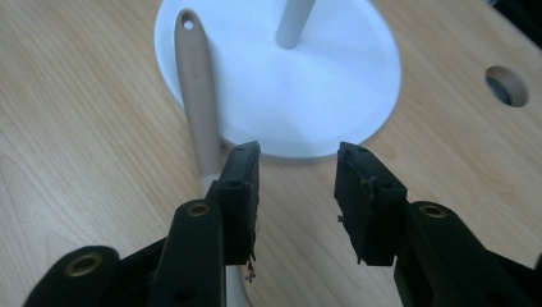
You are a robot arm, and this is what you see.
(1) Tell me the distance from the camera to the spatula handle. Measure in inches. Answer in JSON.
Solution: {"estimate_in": 7.1}
